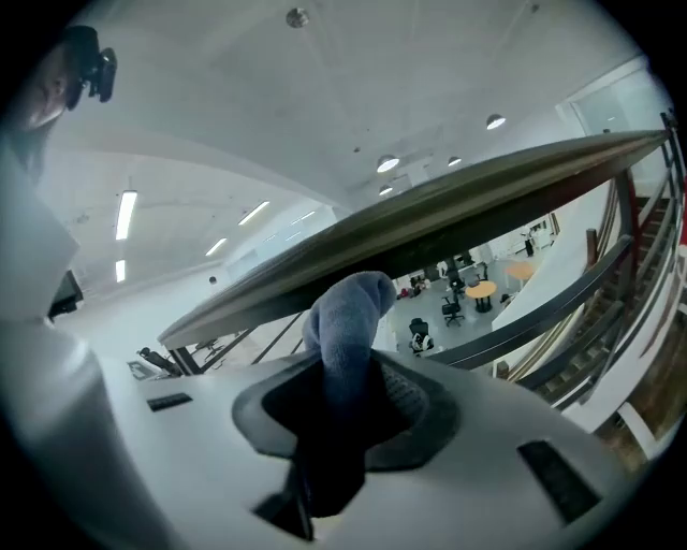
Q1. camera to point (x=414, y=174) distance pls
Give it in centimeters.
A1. 583 centimeters

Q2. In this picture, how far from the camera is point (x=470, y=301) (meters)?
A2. 5.24 meters

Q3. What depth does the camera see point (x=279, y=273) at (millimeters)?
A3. 214 millimeters

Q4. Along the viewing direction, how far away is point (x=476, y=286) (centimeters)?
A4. 478 centimeters

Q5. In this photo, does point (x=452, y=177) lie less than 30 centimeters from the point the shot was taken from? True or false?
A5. True

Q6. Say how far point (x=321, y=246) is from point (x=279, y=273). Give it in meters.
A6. 0.07 meters

